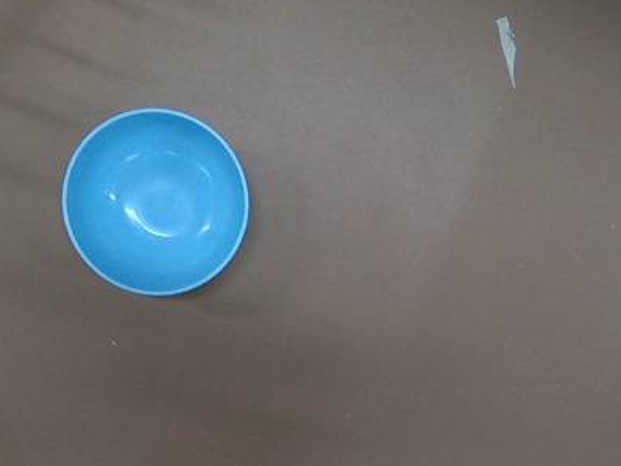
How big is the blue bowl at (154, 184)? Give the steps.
Actual size: about 13.6 cm
Opposite edges: (156, 109), (156, 295)
Size in pixels = 295 - 109 = 186 px
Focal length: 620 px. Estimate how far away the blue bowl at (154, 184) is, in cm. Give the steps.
Depth = focal length * actual size / size in pixels = 620 * 13.6 / 186 = 45.3 cm
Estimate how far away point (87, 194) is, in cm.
46.3
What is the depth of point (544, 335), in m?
0.53
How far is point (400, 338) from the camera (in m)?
0.52
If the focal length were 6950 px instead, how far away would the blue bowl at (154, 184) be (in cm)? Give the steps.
Depth = focal length * actual size / size in pixels = 6950 * 13.6 / 186 = 508.2 cm
